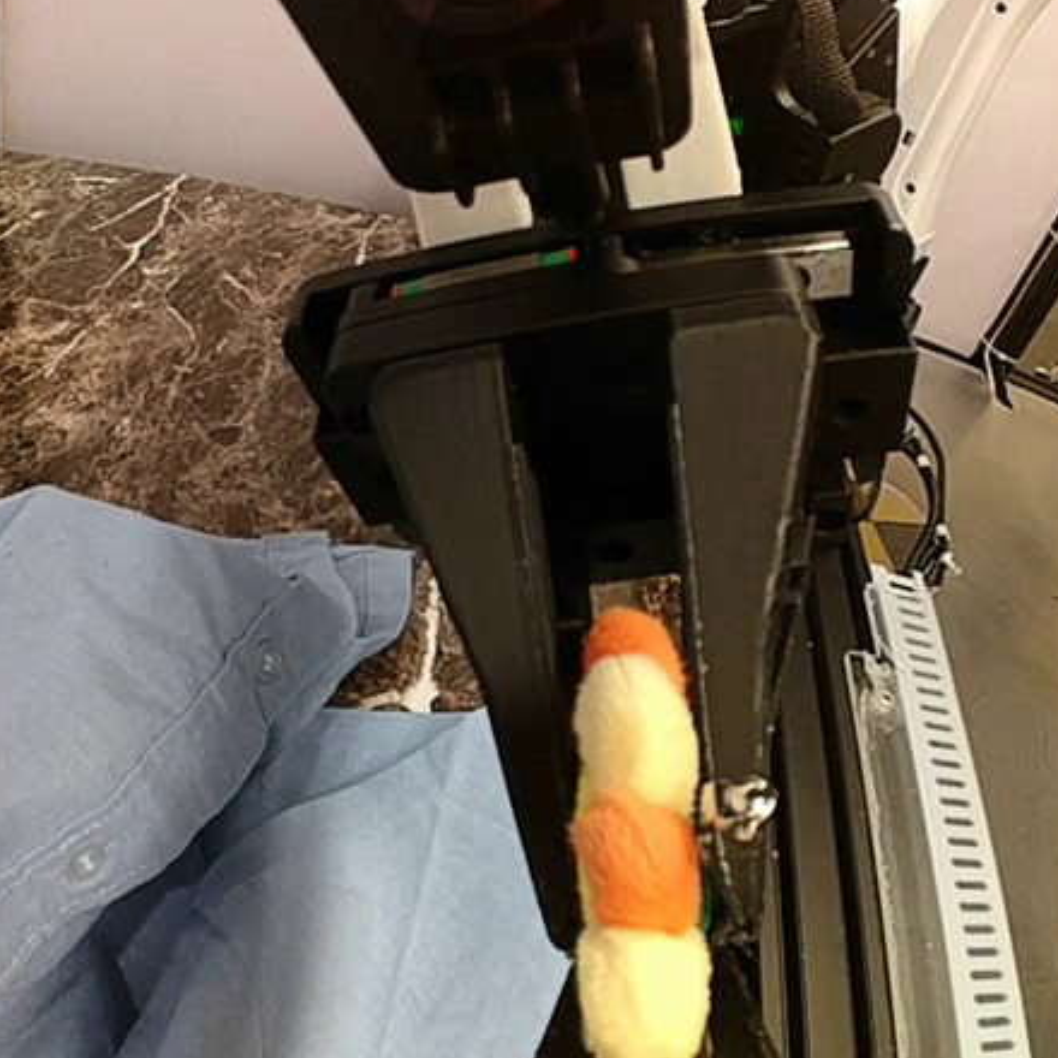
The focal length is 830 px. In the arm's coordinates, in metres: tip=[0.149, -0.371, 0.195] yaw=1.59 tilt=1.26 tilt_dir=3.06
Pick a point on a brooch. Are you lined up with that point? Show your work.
Brooch: at (638, 847)
Where the gripper would land, going straight down: (633, 991)
Gap right in the image ≈ -0.011 m
Gap up in the image ≈ 0.002 m
Image right, in the arm's axes = (cos(yaw), sin(yaw)) = (cos(1.59), sin(1.59)) = (-0.019, 1.000)
Image up, in the arm's axes = (-sin(yaw), cos(yaw)) = (-1.000, -0.019)
Move = gap right × image right + gap up × image up = -0.011 × (-0.019, 1.000) + 0.002 × (-1.000, -0.019) = (-0.002, -0.011) m
New position = tip + move = (0.149, -0.371) + (-0.002, -0.011) = (0.147, -0.382) m
Distance to move = √((-0.002)² + (-0.011)²) = 0.011 m
Lined up (within 0.02 m)? 0.011 < 0.02, so yes
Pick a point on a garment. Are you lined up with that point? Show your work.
Garment: at (147, 847)
Where the gripper would land, going straight down: (633, 991)
Gap right in the image ≈ -0.092 m
Gap up in the image ≈ 0.045 m
Image right, in the arm's axes = (cos(yaw), sin(yaw)) = (cos(1.59), sin(1.59)) = (-0.019, 1.000)
Image up, in the arm's axes = (-sin(yaw), cos(yaw)) = (-1.000, -0.019)
Move = gap right × image right + gap up × image up = -0.092 × (-0.019, 1.000) + 0.045 × (-1.000, -0.019) = (-0.043, -0.093) m
New position = tip + move = (0.149, -0.371) + (-0.043, -0.093) = (0.106, -0.464) m
Distance to move = √((-0.043)² + (-0.093)²) = 0.102 m
Lined up (within 0.02 m)? 0.102 ≥ 0.02, so no
